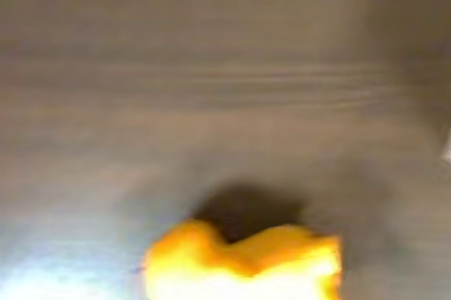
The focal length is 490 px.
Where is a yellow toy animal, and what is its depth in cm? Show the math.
Pixel: (247, 279)
Edge pixels: (144, 259), (339, 289)
Size in the image = √((339 - 144)² + (289 - 259)²) = 197 px
Physical size ≈ 14.0 cm
Distance = focal length × physical size / size in the image = 490 × 14.0 / 197 = 34.8 cm
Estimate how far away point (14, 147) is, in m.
0.392
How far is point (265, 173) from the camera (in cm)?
37.5
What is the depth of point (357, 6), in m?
0.343
